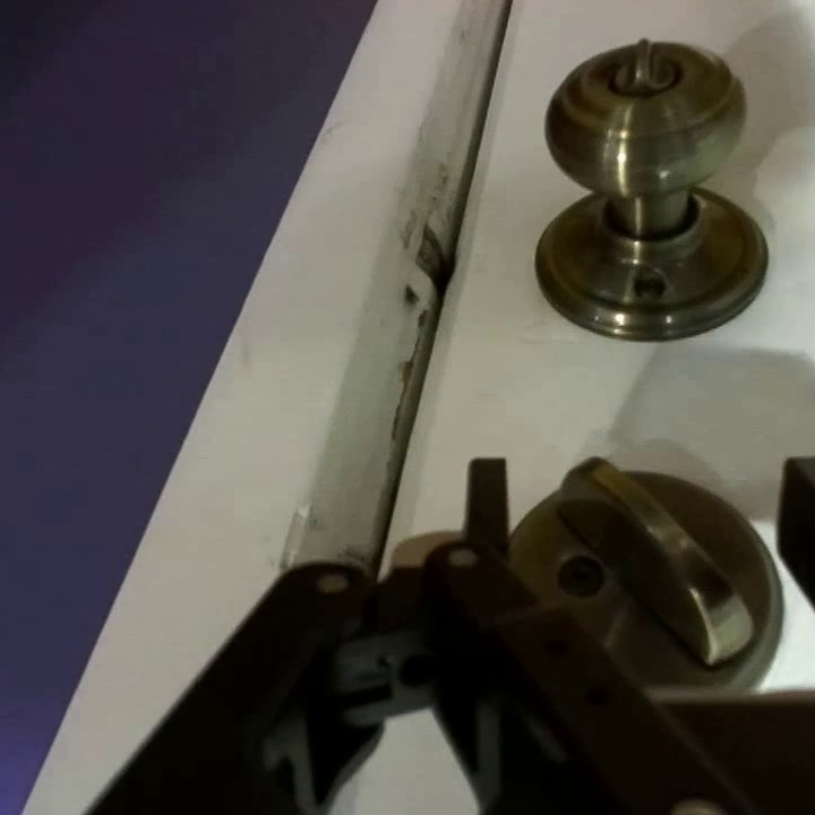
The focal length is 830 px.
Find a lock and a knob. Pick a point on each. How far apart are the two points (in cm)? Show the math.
Lock: pixel (636, 550), depth ~ 16.6 cm
Knob: pixel (651, 252), depth ~ 23.3 cm
Gap across the image ~ 7.4 cm
Depth gap = 23.3 - 16.6 = 6.7 cm
Distance = sqrt(gap across the image**2 + depth gap**2) = sqrt(7.4**2 + 6.7**2) = 10.0 cm
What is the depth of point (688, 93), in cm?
20.5
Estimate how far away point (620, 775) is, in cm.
7.3
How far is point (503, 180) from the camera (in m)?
0.289
